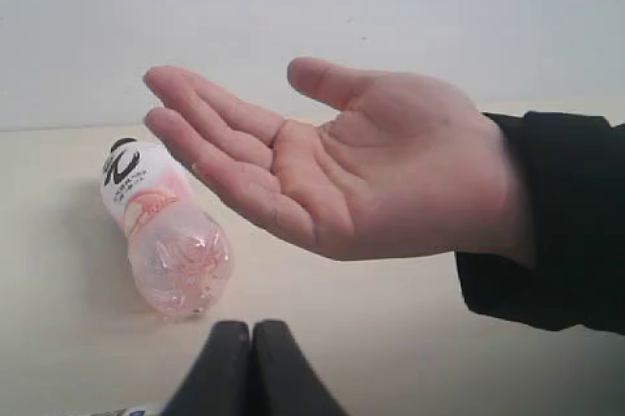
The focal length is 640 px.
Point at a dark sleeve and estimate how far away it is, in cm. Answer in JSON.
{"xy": [576, 221], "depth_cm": 23.2}
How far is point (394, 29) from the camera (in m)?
0.652
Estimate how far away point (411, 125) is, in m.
0.247
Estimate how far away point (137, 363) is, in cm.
40.4
